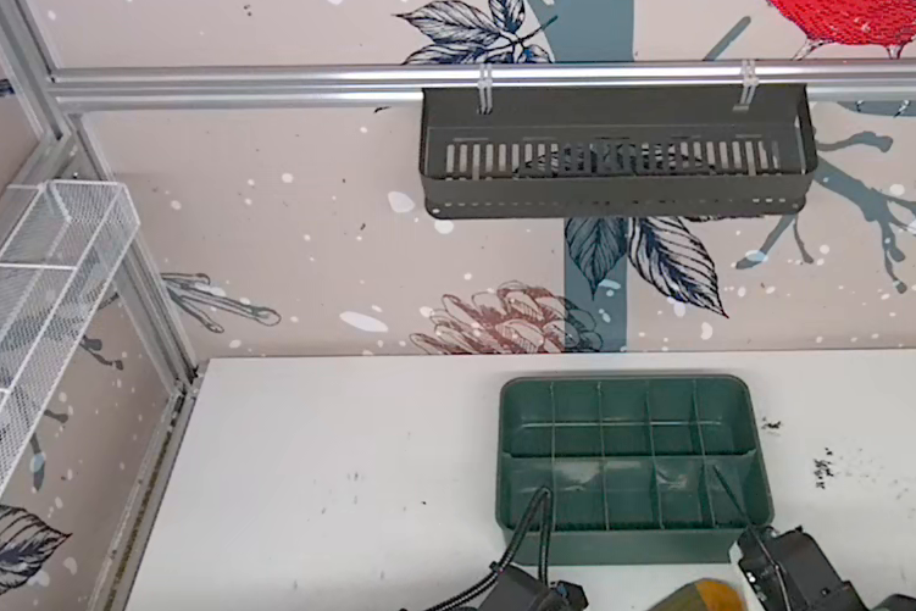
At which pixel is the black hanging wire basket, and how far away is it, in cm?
(489, 151), 95.2 cm
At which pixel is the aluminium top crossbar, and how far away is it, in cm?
(75, 85), 93.8 cm
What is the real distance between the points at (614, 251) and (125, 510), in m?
0.708
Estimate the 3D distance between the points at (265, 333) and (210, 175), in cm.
24.3
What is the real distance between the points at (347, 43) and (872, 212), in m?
0.651
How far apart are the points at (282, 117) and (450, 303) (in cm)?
31.6
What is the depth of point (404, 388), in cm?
124.2
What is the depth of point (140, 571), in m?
1.023
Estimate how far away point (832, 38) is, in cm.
94.1
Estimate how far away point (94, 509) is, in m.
1.126
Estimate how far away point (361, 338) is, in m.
1.231
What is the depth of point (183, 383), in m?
1.257
